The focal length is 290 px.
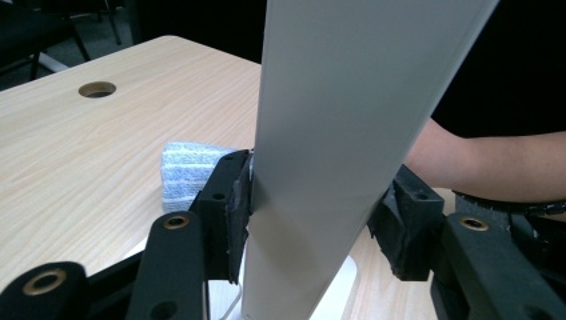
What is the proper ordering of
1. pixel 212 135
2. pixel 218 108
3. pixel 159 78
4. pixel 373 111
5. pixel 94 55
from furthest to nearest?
pixel 94 55 → pixel 159 78 → pixel 218 108 → pixel 212 135 → pixel 373 111

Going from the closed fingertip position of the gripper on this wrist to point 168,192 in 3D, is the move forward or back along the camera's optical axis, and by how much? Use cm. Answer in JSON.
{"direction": "forward", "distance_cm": 11.7}

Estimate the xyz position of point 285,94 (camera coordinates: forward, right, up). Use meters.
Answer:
(0.072, 0.001, 0.016)

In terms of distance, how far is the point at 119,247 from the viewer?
25.3 cm

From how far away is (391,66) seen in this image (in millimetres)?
61

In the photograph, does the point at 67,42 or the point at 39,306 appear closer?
the point at 39,306

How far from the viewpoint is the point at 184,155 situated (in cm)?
24.1

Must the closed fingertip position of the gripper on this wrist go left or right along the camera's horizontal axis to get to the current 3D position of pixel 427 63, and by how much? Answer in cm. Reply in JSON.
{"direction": "right", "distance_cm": 2.0}

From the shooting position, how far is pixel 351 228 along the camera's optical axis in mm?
95

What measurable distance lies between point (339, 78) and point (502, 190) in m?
0.271

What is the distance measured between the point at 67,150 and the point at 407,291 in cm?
39.0

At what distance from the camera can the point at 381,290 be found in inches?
10.17

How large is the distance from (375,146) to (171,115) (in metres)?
0.384

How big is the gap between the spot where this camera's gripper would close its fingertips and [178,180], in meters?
0.152

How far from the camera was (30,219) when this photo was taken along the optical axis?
0.857ft

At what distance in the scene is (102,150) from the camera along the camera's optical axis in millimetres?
339

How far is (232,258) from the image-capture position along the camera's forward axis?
3.07 inches

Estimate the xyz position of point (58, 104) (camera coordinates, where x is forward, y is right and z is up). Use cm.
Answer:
(39.0, -30.5, 7.6)

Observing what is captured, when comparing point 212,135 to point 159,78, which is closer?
point 212,135

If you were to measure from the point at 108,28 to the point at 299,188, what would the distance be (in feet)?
8.421

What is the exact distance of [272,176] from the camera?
8.9 cm

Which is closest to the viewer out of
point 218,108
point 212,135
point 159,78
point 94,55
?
point 212,135

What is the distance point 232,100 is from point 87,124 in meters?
0.199

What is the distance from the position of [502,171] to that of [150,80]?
0.484m

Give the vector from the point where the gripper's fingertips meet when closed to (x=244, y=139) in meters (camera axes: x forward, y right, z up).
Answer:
(0.277, -0.060, 0.036)

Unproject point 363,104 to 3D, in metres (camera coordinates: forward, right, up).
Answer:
(0.068, 0.019, 0.013)
